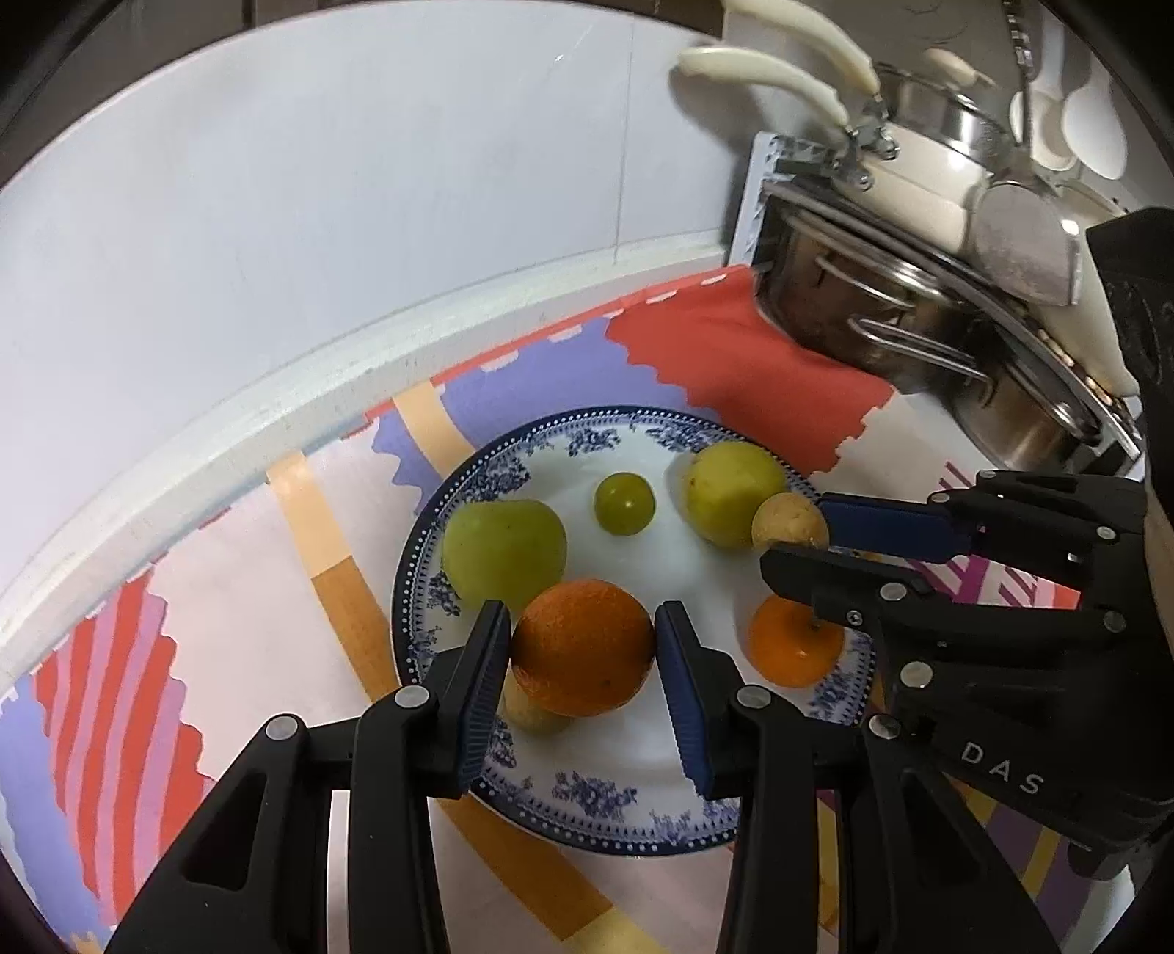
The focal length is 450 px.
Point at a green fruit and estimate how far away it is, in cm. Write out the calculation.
Location: (503, 551)
Endpoints: (441, 559), (566, 559)
Size in pixels = 566 − 441 = 125 px
Actual size ≈ 4.8 cm
Depth = focal length × actual size / size in pixels = 450 × 4.8 / 125 = 17.3 cm
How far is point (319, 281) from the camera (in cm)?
18.4
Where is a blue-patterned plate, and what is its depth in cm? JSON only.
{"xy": [605, 787], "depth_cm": 13.9}
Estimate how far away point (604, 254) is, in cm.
29.8
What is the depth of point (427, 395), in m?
0.254
